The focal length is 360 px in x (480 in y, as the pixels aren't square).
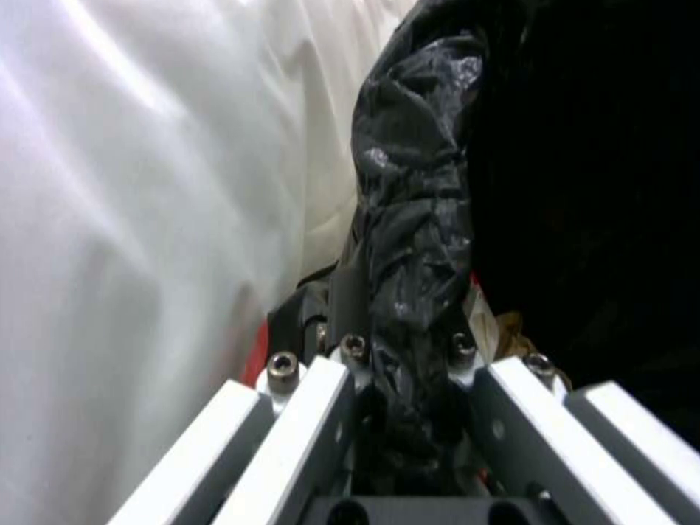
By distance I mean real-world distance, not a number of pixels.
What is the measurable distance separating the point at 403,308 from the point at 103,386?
8.8 centimetres

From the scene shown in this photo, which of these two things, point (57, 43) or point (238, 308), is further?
point (238, 308)

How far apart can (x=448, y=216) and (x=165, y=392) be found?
0.10m

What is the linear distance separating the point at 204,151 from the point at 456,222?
0.314ft

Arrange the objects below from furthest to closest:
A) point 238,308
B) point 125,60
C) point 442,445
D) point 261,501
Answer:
point 238,308 > point 125,60 > point 442,445 > point 261,501

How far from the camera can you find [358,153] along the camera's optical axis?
118 mm

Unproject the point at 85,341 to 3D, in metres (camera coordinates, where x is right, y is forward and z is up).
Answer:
(-0.074, 0.100, -0.017)

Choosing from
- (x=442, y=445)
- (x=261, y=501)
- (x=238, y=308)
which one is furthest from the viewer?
(x=238, y=308)

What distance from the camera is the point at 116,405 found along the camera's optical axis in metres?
0.11

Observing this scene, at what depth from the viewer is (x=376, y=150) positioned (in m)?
0.12

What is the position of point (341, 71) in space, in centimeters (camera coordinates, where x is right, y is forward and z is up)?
(-0.6, 25.3, 10.1)

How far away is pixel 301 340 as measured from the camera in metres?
0.12

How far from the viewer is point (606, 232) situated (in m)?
0.20

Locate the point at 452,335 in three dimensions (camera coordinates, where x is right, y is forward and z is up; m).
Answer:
(0.028, 0.098, -0.015)

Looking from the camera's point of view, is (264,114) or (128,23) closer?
(128,23)

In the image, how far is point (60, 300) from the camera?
94 mm

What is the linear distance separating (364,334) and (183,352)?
0.07 meters

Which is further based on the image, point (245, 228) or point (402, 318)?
point (245, 228)

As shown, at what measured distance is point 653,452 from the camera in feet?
0.21

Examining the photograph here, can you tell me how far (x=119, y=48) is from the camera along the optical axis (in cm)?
11.3

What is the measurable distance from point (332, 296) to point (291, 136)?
101mm

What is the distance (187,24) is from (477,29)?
0.10 m

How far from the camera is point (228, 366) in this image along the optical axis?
147 mm
